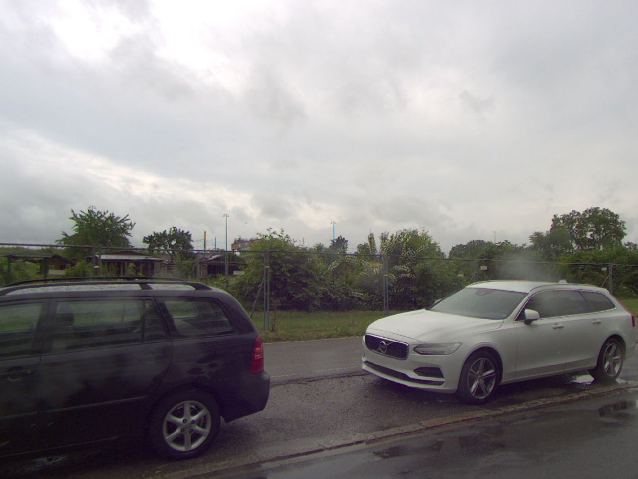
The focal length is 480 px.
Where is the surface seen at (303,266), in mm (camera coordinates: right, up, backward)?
(-619, -1049, -19055)

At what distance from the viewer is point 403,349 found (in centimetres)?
603

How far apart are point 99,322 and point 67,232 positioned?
2685 inches

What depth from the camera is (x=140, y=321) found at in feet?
14.7

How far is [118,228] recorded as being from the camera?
69.2m

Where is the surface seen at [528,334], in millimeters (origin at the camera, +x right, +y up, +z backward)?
(2830, -1240, -6428)

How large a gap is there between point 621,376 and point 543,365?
1670mm

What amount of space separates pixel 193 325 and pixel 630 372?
22.7ft

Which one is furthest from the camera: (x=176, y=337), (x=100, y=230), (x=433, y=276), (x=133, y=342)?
(x=100, y=230)

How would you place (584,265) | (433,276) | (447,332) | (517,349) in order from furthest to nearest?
1. (584,265)
2. (433,276)
3. (517,349)
4. (447,332)

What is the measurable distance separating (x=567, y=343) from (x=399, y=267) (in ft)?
49.5

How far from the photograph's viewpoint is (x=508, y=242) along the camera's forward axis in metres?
28.0

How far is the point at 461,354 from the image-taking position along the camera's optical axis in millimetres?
5783

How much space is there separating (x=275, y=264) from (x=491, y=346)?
13077 mm

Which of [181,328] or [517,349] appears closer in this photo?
[181,328]

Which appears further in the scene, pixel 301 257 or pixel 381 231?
pixel 381 231

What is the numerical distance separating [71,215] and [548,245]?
65.1m

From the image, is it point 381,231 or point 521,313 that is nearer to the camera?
point 521,313

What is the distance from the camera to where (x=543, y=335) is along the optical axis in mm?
6625

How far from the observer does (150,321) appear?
14.6 ft

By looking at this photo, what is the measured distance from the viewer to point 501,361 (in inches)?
244

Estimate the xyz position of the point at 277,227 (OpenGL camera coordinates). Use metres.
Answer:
(-1.80, 0.48, -20.92)

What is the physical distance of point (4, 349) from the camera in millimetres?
4791
